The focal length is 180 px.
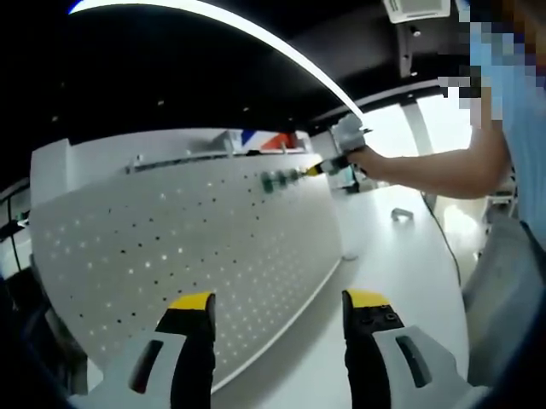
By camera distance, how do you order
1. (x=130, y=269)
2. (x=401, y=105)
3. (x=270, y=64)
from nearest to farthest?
(x=130, y=269)
(x=270, y=64)
(x=401, y=105)

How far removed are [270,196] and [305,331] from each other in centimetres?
29.7

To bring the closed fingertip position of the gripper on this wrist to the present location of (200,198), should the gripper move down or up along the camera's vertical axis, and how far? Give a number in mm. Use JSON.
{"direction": "up", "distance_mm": 66}

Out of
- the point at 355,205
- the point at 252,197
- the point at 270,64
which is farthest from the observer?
the point at 270,64

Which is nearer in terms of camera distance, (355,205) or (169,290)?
(169,290)

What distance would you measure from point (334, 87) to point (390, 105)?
2.806 meters

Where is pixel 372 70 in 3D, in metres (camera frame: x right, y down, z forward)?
(2.099, -3.014, 2.666)

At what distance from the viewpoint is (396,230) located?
0.649 metres

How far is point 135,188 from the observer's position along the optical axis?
0.178 meters

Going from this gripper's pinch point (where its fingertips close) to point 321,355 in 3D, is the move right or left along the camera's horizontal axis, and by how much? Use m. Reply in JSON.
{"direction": "right", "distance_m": 0.083}

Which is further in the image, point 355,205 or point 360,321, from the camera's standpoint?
point 355,205

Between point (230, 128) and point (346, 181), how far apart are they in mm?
2579

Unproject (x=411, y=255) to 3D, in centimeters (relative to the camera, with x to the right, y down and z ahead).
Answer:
(41.7, 14.4, 43.1)

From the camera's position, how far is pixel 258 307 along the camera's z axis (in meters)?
0.300

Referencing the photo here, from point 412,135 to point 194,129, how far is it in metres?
5.597

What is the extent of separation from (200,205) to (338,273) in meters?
0.451

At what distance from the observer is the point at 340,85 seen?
126.00 inches

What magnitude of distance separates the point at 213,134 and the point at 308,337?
3470 millimetres

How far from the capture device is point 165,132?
234.3 cm

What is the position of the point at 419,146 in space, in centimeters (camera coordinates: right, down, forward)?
(416.5, -179.0, 383.0)

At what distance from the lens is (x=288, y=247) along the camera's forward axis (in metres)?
0.387

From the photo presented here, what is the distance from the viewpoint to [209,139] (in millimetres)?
2997

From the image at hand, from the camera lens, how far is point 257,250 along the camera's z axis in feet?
1.050

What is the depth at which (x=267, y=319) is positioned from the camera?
1.014ft

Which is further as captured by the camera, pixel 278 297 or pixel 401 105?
pixel 401 105

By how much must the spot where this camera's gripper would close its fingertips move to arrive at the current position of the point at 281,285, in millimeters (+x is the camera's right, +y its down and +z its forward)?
(13, 109, 227)

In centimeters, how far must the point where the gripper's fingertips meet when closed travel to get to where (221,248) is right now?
16.4
